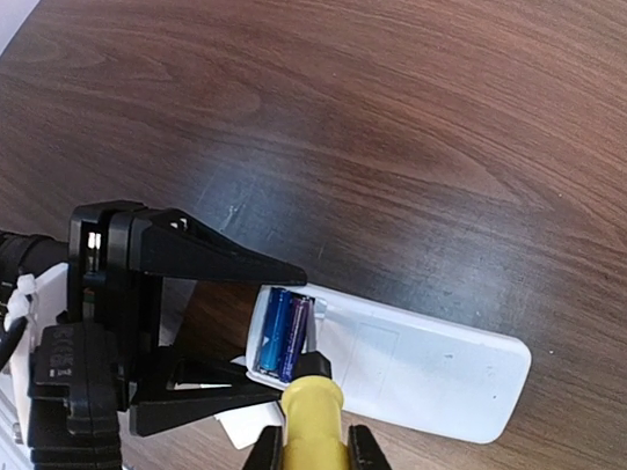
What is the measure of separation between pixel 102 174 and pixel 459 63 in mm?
280

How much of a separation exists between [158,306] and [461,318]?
0.526ft

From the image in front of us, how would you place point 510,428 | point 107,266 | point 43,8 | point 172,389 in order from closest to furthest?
point 107,266
point 172,389
point 510,428
point 43,8

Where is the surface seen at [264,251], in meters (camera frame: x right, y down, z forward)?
(-0.029, 0.010, 0.237)

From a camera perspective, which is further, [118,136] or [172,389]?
[118,136]

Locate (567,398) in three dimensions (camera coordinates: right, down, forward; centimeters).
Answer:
(14.6, 9.4, 18.0)

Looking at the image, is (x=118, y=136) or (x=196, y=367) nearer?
(x=196, y=367)

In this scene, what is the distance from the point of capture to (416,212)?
22.4 centimetres

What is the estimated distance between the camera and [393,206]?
8.97 inches

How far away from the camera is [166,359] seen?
17.9 centimetres

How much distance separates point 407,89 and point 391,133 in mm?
36

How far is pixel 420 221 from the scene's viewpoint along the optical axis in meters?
0.222

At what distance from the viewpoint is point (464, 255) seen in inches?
8.38

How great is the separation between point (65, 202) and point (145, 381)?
20.1 cm

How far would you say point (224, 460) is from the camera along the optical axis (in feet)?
0.687

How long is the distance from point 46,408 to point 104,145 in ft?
0.862

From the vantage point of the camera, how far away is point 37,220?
0.285 metres

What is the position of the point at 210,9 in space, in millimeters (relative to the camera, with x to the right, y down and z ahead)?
(-91, -200, 301)

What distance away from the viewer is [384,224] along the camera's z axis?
22.6 centimetres

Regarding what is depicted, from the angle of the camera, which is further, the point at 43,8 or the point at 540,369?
the point at 43,8

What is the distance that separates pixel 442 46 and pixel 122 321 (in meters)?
0.260

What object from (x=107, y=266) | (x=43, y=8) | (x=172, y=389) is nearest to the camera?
(x=107, y=266)

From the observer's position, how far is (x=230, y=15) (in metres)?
0.294
